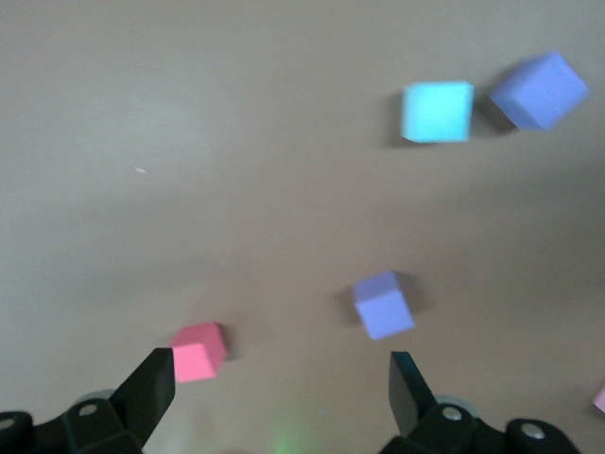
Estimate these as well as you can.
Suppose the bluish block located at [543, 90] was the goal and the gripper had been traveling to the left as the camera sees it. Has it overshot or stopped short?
overshot
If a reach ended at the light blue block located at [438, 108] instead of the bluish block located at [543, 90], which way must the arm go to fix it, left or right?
right
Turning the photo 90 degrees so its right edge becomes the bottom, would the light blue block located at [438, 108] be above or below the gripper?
below
